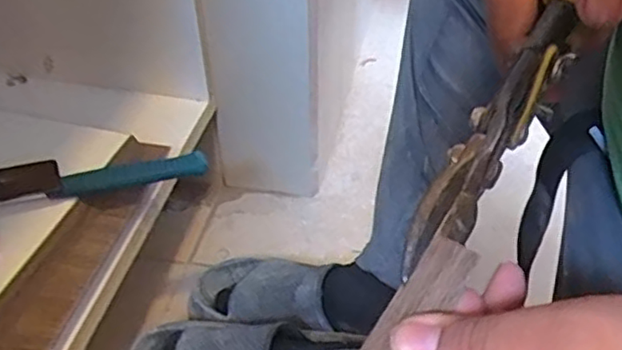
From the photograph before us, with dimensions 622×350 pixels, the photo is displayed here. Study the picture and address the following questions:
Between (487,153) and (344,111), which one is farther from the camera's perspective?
(344,111)

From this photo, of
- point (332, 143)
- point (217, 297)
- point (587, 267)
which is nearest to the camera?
point (587, 267)

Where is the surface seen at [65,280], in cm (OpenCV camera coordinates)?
(-19.0, 8.5, 53.5)

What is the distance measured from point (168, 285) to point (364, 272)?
246mm

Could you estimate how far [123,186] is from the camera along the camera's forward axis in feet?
1.93

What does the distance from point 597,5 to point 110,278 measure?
455 millimetres

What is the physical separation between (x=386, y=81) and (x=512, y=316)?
34.41 inches

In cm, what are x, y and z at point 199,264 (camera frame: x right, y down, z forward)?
(-12.5, 10.4, 75.6)

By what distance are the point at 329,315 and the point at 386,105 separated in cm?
46.8

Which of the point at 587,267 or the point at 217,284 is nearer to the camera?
the point at 587,267

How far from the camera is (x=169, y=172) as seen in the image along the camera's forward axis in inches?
23.00

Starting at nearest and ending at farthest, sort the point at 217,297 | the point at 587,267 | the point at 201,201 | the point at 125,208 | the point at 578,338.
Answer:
the point at 578,338
the point at 587,267
the point at 125,208
the point at 217,297
the point at 201,201

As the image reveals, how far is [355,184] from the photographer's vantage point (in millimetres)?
859

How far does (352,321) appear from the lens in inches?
23.49

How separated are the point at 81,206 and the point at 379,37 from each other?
665 millimetres

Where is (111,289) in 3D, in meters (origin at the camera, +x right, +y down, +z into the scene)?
(-0.167, 0.099, 0.570)

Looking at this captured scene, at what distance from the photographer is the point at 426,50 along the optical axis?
0.59 metres

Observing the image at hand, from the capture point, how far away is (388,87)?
3.370 ft

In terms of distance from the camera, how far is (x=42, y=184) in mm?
565

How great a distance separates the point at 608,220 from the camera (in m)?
0.31

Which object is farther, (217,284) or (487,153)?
(217,284)

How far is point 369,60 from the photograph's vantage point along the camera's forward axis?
42.19 inches

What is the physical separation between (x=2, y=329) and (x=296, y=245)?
14.19 inches
